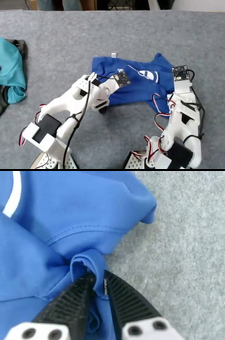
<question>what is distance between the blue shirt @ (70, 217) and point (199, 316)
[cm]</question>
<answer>16.4 cm</answer>
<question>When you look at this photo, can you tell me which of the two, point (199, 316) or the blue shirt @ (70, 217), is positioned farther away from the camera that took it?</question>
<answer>point (199, 316)</answer>
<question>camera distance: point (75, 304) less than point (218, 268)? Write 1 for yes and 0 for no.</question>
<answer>1</answer>
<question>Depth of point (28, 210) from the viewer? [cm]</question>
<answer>12.3 cm</answer>
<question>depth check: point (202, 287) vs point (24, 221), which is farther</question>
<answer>point (202, 287)</answer>
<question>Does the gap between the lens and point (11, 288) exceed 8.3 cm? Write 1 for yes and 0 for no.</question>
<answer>1</answer>
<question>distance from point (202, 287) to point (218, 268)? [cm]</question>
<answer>3.1 cm</answer>
